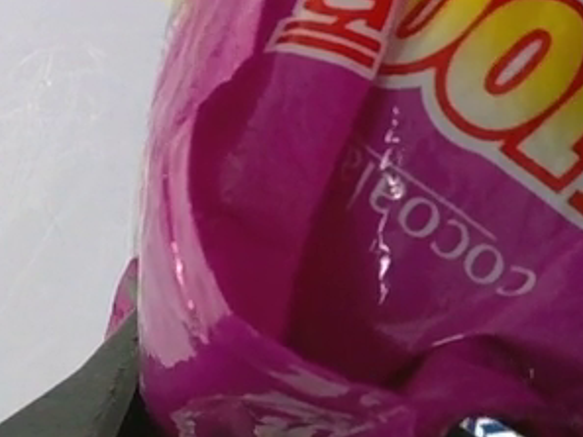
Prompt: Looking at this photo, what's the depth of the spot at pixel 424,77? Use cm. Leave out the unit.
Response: 8.0

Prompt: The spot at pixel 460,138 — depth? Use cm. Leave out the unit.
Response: 8.0

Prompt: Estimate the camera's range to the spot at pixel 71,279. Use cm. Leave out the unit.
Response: 57.2

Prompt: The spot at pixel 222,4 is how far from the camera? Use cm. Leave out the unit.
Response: 8.6

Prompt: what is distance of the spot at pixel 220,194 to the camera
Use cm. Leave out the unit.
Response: 7.8

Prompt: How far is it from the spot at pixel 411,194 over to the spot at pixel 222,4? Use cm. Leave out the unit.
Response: 2.7

